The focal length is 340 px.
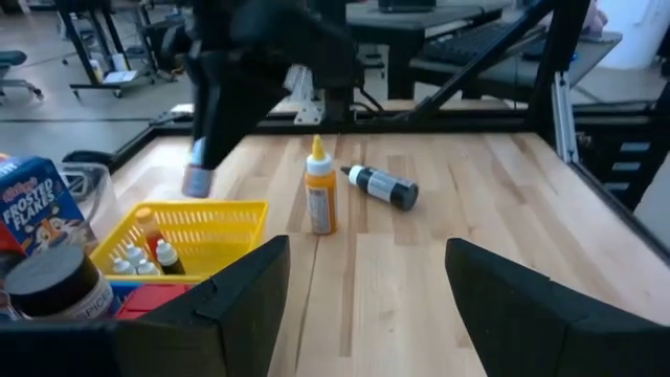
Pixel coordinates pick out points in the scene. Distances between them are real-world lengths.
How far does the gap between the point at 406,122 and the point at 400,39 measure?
0.32 metres

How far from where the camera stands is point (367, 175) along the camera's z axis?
0.46 meters

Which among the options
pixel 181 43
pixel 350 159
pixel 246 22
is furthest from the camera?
pixel 350 159

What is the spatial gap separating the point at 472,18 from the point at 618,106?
1.530 feet

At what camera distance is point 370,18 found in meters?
0.88

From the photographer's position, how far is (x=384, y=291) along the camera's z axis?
332 millimetres

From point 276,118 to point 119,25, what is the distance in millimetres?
4760

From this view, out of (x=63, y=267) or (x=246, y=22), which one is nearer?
(x=246, y=22)

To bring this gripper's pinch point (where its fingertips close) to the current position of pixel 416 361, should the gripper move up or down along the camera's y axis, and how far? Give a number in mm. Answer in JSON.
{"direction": "down", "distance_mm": 119}

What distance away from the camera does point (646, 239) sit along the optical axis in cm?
37.4

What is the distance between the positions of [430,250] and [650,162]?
530 mm

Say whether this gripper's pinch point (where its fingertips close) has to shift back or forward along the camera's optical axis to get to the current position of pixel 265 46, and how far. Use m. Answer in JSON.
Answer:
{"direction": "forward", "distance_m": 0.052}

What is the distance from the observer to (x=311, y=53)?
17.5cm

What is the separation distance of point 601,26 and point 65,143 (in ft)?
11.07

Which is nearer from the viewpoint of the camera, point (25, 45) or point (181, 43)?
point (181, 43)

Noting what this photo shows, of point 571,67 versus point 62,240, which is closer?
point 62,240

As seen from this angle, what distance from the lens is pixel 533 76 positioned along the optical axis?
675 mm

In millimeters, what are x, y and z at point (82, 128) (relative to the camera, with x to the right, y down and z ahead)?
(-2211, -547, 2900)

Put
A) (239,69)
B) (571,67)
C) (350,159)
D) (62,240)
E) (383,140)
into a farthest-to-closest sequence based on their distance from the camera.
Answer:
(571,67) → (383,140) → (350,159) → (62,240) → (239,69)

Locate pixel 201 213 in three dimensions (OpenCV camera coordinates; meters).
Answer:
(-0.151, 0.024, 0.374)

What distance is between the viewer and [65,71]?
4.26 meters

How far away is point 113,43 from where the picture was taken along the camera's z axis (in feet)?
12.40

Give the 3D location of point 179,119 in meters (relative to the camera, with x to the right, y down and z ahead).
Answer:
(-0.324, -0.147, 0.691)

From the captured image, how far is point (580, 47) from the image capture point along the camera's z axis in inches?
32.13

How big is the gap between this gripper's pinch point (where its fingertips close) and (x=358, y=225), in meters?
0.31

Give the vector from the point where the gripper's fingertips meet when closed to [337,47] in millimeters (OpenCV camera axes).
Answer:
(-10, -97, 73)

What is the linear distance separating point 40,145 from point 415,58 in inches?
123.67
